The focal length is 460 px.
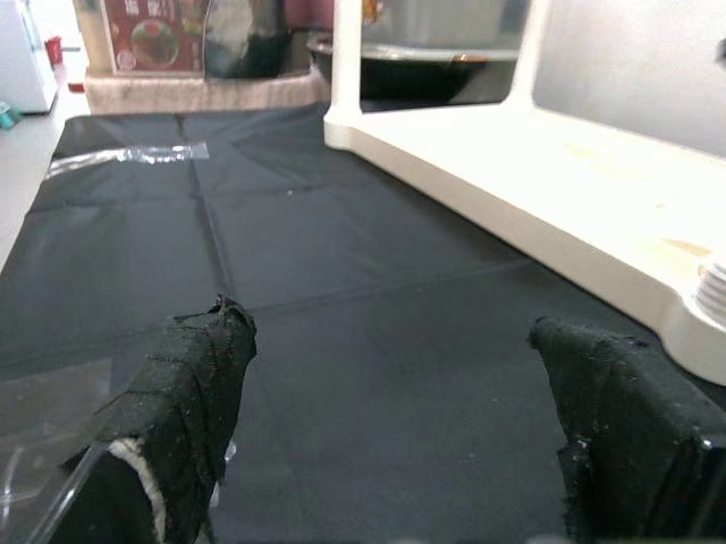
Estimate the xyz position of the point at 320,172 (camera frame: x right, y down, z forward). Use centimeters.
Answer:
(-5.1, -11.0, 51.3)

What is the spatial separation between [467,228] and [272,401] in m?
0.250

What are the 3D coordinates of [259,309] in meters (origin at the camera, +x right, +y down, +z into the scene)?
(-0.067, 0.023, 0.291)

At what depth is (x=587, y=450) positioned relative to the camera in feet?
0.268

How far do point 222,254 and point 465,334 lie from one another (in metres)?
0.188

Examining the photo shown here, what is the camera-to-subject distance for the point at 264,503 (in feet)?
0.598

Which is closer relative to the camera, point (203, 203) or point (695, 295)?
point (695, 295)

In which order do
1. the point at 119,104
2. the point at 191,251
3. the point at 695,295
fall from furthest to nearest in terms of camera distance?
1. the point at 119,104
2. the point at 191,251
3. the point at 695,295

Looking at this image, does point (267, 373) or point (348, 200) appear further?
point (348, 200)

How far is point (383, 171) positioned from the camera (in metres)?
0.529

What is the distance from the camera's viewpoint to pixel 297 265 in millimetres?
340

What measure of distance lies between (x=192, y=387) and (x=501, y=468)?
0.167 m

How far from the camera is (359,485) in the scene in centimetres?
19.0

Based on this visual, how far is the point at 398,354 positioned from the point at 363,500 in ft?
0.299

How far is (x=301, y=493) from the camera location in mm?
186

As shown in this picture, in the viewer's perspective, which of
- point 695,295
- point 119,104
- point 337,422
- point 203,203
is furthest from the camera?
point 119,104

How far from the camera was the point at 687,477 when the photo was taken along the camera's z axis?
0.201 ft

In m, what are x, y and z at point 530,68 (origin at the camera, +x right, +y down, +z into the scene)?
(0.253, -0.315, 0.711)

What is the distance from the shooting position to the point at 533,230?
0.378 meters

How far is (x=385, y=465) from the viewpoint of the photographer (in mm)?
199

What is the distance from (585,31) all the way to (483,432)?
80.3 centimetres

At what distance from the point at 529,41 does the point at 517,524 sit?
714mm

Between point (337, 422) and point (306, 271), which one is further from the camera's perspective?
point (306, 271)
